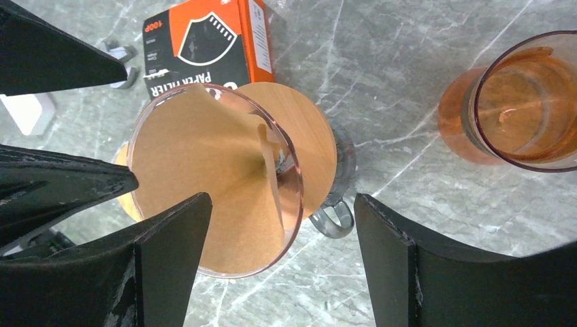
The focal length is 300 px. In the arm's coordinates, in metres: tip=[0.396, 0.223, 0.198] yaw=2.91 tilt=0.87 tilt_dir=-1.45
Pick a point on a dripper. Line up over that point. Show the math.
Dripper: pixel (294, 178)
Where the gripper would land: (286, 197)
Error right in the picture ≈ 0.006 m
Error up in the picture ≈ 0.011 m
Picture right, in the arm's axes = (cos(yaw), sin(yaw)) = (cos(2.91), sin(2.91)) = (-0.973, 0.230)
Picture up, in the arm's axes = (-sin(yaw), cos(yaw)) = (-0.230, -0.973)
Move = error right · picture right + error up · picture up = 0.006 · (-0.973, 0.230) + 0.011 · (-0.230, -0.973) = (-0.008, -0.009) m
Goal = tip + move = (0.396, 0.223) + (-0.008, -0.009) = (0.388, 0.214) m
Length of the move = √((-0.008)² + (-0.009)²) = 0.012 m
Lined up before moving (within 0.02 m)? 0.012 < 0.02, so yes
